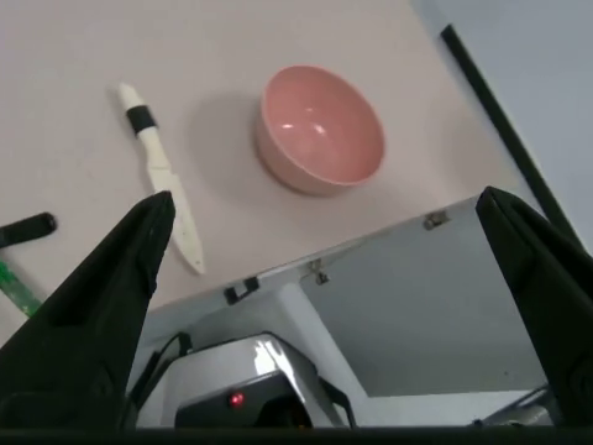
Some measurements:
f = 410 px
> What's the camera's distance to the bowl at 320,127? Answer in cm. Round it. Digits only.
50
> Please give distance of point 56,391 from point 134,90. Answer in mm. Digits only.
402
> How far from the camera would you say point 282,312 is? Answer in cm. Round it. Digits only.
124
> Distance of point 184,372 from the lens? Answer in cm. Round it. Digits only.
87
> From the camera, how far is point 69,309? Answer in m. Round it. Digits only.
0.09
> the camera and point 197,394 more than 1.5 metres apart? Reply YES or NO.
NO.
